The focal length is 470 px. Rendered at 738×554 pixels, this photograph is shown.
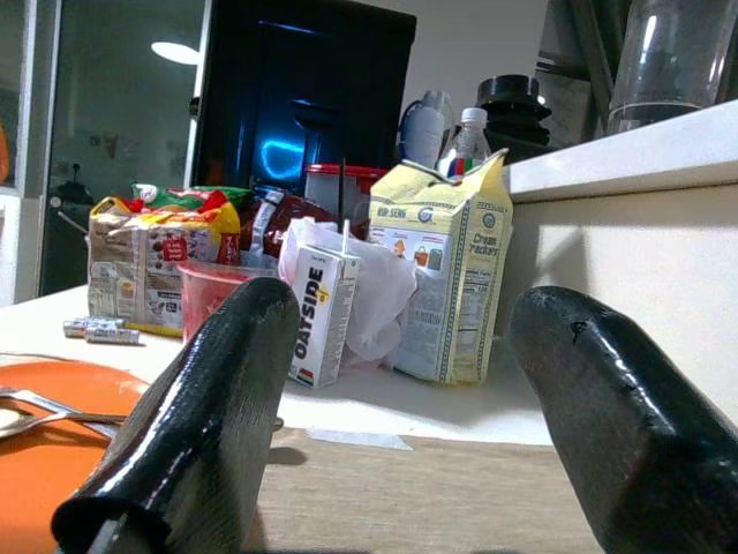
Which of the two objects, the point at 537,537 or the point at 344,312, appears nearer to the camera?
the point at 537,537

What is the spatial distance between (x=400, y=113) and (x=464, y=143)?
7.94 inches

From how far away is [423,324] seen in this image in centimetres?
43.4

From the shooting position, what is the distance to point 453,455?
0.298 meters

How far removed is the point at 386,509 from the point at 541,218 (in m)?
0.371

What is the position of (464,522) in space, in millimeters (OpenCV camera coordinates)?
(46, 123, 226)

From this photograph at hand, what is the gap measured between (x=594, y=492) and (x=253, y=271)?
1.324ft

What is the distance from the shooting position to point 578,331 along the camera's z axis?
76 mm

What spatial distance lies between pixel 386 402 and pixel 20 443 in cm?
24.4

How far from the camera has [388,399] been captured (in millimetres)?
387

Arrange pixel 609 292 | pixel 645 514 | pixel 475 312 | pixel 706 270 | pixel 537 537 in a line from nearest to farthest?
pixel 645 514 < pixel 537 537 < pixel 706 270 < pixel 609 292 < pixel 475 312

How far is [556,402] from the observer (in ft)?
0.275

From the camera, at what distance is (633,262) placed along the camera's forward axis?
0.356 metres

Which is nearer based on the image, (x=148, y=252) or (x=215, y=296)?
(x=215, y=296)

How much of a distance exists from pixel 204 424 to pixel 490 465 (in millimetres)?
275

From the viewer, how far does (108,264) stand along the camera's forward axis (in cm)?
48.0

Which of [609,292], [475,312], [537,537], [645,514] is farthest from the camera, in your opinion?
[475,312]

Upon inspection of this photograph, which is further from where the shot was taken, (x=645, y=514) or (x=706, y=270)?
(x=706, y=270)

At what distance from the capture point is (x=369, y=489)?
0.243 metres

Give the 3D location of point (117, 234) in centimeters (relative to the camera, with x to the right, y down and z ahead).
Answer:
(-25.9, -3.7, 47.5)

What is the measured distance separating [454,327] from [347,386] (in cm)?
11.1

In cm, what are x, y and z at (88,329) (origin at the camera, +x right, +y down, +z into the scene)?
(-25.8, 5.4, 42.5)

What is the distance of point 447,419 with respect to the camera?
36.2 centimetres
